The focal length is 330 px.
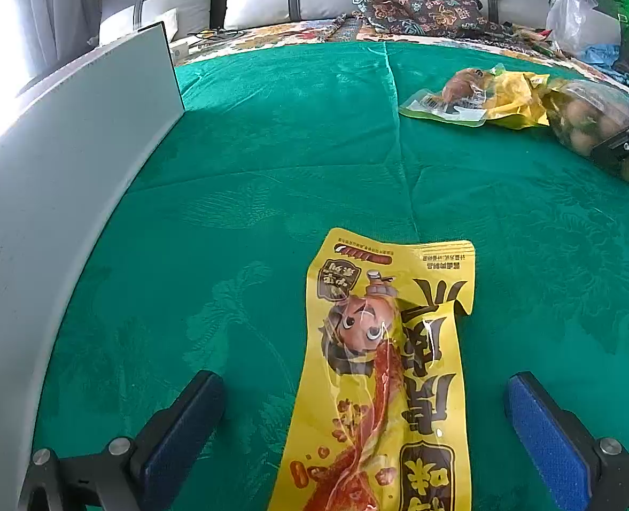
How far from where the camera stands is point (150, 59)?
215 millimetres

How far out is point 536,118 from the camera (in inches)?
7.65

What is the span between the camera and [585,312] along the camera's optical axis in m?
0.109

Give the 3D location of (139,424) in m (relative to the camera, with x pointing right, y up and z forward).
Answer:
(-0.073, -0.064, 0.106)

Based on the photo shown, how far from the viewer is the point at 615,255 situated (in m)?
0.126

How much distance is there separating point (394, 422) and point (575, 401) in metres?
0.076

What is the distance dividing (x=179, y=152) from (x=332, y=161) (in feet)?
0.406

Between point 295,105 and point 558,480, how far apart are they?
11.33 inches

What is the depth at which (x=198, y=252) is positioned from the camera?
0.159m

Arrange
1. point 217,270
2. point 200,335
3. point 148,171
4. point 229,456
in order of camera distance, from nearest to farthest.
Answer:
point 229,456 → point 200,335 → point 217,270 → point 148,171

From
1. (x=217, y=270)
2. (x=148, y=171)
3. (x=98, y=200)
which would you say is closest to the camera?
(x=217, y=270)

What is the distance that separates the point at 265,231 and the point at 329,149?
0.255 feet

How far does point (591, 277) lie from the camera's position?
0.395ft

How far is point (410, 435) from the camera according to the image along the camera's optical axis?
3.24 inches

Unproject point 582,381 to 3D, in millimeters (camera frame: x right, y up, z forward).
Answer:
(105, -49, 91)

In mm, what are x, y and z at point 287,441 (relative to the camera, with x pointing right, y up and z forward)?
(-10, -59, 93)

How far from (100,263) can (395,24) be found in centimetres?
87.1

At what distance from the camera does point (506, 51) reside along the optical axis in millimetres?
635

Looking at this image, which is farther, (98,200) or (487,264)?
(98,200)

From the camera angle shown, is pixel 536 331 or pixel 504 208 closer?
pixel 536 331

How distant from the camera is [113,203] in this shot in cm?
19.7

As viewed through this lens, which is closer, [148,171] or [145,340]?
[145,340]

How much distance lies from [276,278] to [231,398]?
0.055 metres
